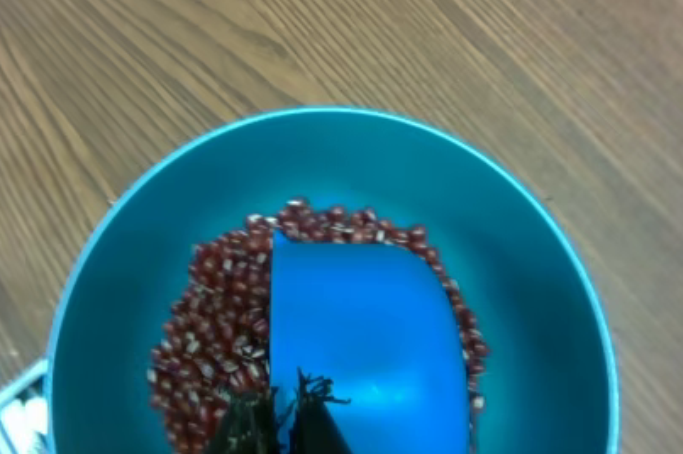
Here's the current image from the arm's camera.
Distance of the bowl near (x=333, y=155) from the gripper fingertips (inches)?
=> 4.7
